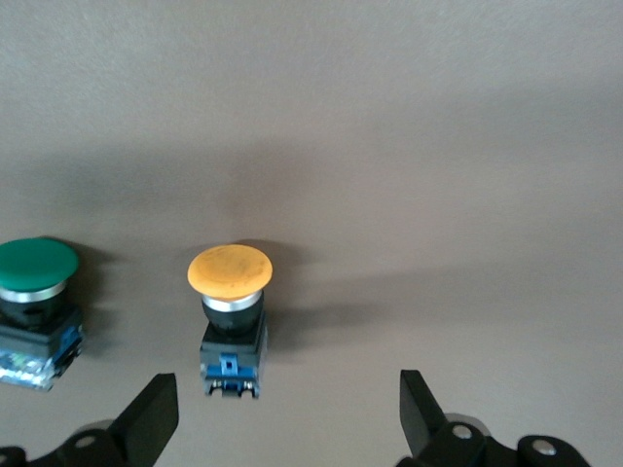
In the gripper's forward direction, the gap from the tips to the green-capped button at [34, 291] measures 18 millimetres.
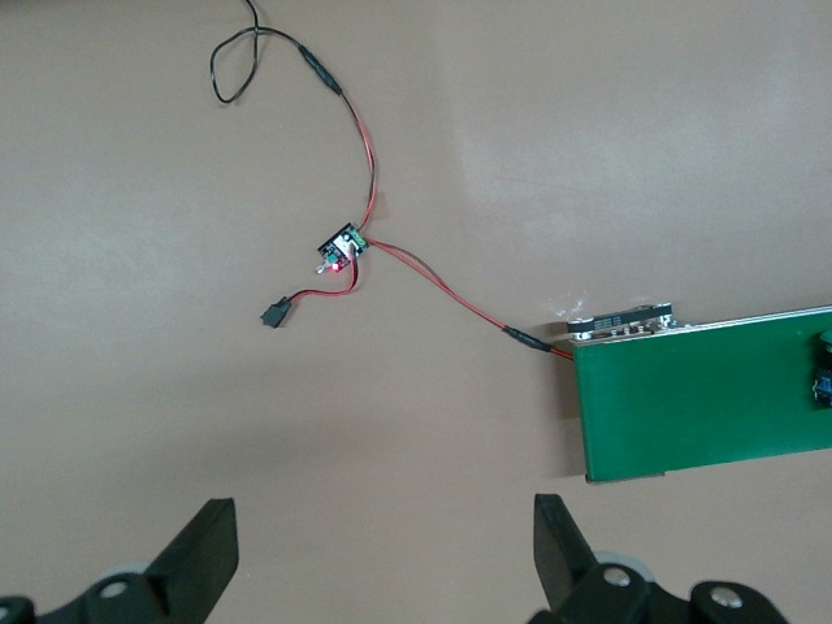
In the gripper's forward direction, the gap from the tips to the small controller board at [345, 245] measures 418 millimetres.
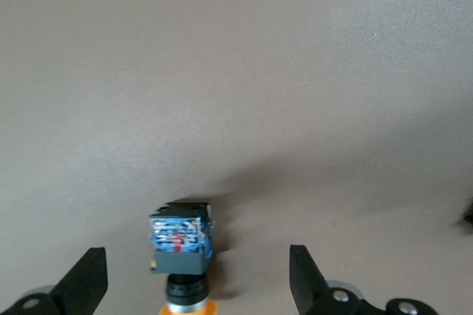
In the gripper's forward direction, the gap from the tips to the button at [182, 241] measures 29 millimetres.
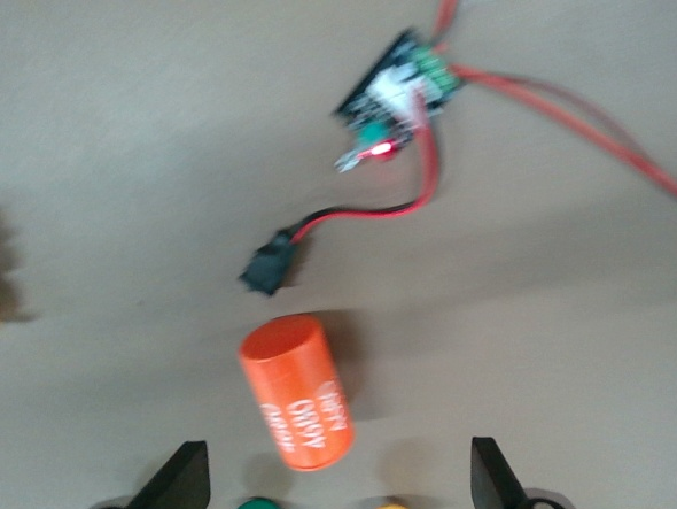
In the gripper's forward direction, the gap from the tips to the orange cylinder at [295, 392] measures 73 millimetres.
